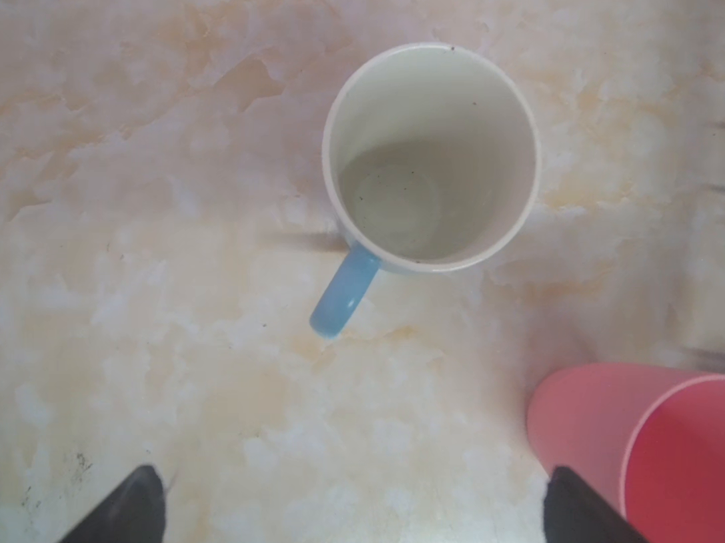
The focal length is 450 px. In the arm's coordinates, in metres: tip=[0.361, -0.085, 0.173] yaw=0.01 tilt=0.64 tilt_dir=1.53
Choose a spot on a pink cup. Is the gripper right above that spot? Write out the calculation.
Pink cup: pixel (697, 450)
Where the gripper would land: (341, 382)
Offset right in the picture ≈ 0.162 m
Offset up in the picture ≈ -0.022 m
Picture right, in the arm's axes = (cos(yaw), sin(yaw)) = (cos(0.01), sin(0.01)) = (1.000, 0.010)
Picture up, in the arm's axes = (-sin(yaw), cos(yaw)) = (-0.010, 1.000)
Move = offset right × picture right + offset up × picture up = 0.162 × (1.000, 0.010) + (-0.022) × (-0.010, 1.000) = (0.162, -0.020) m
Goal = tip + move = (0.361, -0.085) + (0.162, -0.020) = (0.523, -0.105) m
Distance to move = √(0.162² + (-0.020)²) = 0.163 m
Lined up (within 0.02 m)? 0.163 ≥ 0.02, so no
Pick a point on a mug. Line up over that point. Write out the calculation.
Mug: pixel (466, 125)
Where the gripper would land: (341, 382)
Offset right in the picture ≈ 0.057 m
Offset up in the picture ≈ 0.117 m
Picture right, in the arm's axes = (cos(yaw), sin(yaw)) = (cos(0.01), sin(0.01)) = (1.000, 0.010)
Picture up, in the arm's axes = (-sin(yaw), cos(yaw)) = (-0.010, 1.000)
Move = offset right × picture right + offset up × picture up = 0.057 × (1.000, 0.010) + 0.117 × (-0.010, 1.000) = (0.056, 0.118) m
Goal = tip + move = (0.361, -0.085) + (0.056, 0.118) = (0.417, 0.033) m
Distance to move = √(0.056² + 0.118²) = 0.131 m
Lined up before moving (within 0.02 m)? 0.131 ≥ 0.02, so no
